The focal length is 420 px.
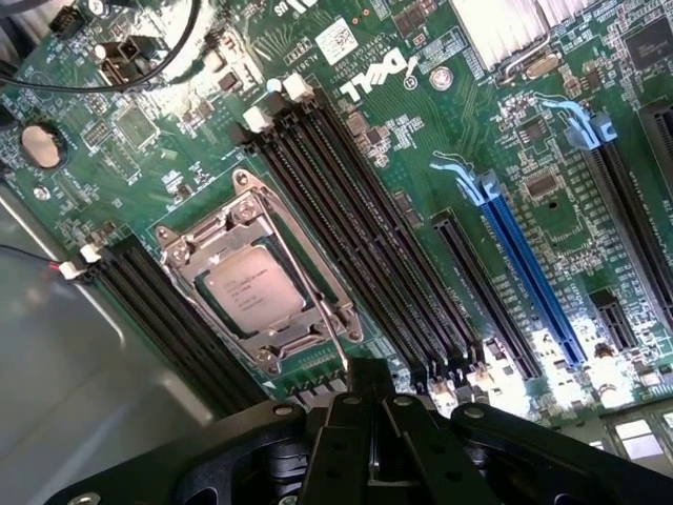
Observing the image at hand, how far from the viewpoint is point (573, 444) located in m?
0.087

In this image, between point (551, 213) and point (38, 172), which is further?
point (38, 172)

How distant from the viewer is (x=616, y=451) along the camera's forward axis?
190mm

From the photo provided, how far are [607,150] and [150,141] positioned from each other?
0.619 feet

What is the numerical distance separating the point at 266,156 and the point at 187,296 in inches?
3.68

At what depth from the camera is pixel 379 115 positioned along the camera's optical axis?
166 millimetres

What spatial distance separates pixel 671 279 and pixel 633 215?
0.037 metres

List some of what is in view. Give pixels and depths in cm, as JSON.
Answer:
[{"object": "thin metal lever", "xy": [331, 335], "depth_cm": 20.9}, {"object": "cpu", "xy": [250, 289], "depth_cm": 20.6}, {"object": "green motherboard", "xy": [526, 138], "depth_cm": 15.7}]

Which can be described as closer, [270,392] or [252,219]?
[252,219]

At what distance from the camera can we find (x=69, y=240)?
229 millimetres

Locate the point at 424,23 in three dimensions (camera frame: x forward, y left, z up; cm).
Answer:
(14.8, -3.2, 8.4)

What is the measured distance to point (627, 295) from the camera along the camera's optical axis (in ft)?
0.578

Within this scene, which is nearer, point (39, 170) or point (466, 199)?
point (466, 199)

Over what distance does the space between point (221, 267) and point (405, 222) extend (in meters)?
0.092

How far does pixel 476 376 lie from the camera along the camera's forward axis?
0.628 feet

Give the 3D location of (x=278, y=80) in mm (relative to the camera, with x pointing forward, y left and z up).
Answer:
(160, 22, 69)

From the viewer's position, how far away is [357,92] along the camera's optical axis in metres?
0.163

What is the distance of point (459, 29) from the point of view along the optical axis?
14.7cm
